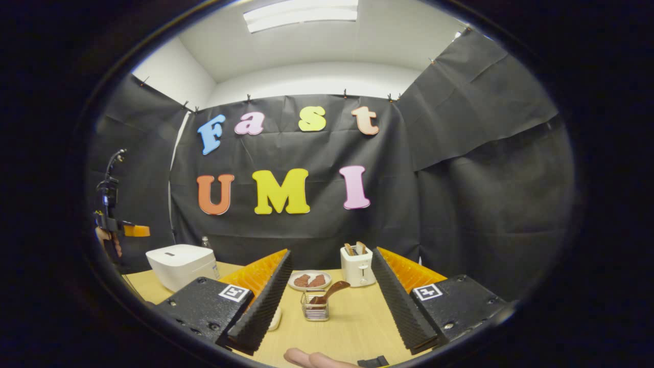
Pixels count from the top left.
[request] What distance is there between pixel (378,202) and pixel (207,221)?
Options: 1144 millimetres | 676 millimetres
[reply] 1144 millimetres
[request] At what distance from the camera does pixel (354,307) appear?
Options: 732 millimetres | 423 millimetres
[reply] 423 millimetres
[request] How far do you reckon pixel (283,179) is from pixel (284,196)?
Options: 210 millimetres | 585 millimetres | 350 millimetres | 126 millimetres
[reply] 126 millimetres
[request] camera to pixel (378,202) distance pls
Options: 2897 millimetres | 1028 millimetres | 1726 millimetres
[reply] 1028 millimetres
